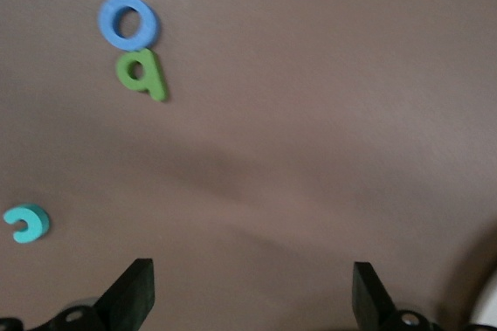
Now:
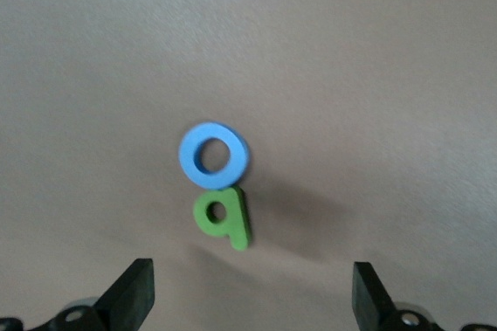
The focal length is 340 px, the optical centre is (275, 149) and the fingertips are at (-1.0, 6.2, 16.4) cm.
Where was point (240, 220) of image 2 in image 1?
[156, 76]
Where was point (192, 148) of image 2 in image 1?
[110, 15]
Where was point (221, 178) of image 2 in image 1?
[137, 41]
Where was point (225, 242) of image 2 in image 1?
[146, 95]
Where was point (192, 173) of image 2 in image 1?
[112, 37]
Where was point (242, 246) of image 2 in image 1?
[161, 97]
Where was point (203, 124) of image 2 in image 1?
out of view
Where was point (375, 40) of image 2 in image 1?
out of view
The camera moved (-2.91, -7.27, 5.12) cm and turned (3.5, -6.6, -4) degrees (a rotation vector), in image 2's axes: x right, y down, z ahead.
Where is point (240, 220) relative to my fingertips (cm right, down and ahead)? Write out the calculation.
Match in image 1: (156, 76)
Lens distortion: small
Without the rotation = (156, 76) rotated by (-3.5, 6.6, 4) degrees = (204, 93)
Parallax in y = 93 − 220 = -127 px
Pixels from centre = 93 − 149 = -56 px
Depth = (focal length × move down − pixels from centre × move ahead) ÷ parallax = (340 × (-7.27) − (-56) × 5.12) ÷ (-127) = (-2471.8 − (-286.72)) ÷ (-127) = -2185.08 ÷ (-127) = 17.2 cm
Right of the camera = (x − centre x) × depth ÷ focal length = (240 − 275) × 17.2 ÷ 340 = -1.8 cm
Down from the camera = (y − centre y) × depth ÷ focal length = (220 − 149) × 17.2 ÷ 340 = 3.6 cm
Offset = (right, down, depth) − fingertips = (-1.8, 3.6, 17.2) − (-1.0, 6.2, 16.4) = (-0.8, -2.6, 0.8) cm
If I closed now, would that point be between the fingertips? no
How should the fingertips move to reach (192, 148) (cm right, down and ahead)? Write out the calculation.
Match in image 1: (110, 15)
Lens distortion: small
Without the rotation = (110, 15) rotated by (-3.5, 6.6, 4) degrees = (167, 35)
Parallax in y = 35 − 148 = -113 px
Pixels from centre = 35 − 149 = -114 px
Depth = (focal length × move down − pixels from centre × move ahead) ÷ parallax = (340 × (-7.27) − (-114) × 5.12) ÷ (-113) = (-2471.8 − (-583.68)) ÷ (-113) = -1888.12 ÷ (-113) = 16.7 cm
Right of the camera = (x − centre x) × depth ÷ focal length = (192 − 275) × 16.7 ÷ 340 = -4.1 cm
Down from the camera = (y − centre y) × depth ÷ focal length = (148 − 149) × 16.7 ÷ 340 = 0.0 cm
Offset = (right, down, depth) − fingertips = (-4.1, 0.0, 16.7) − (-1.0, 6.2, 16.4) = (-3.1, -6.2, 0.3) cm
If I closed now, would that point be between the fingertips? no
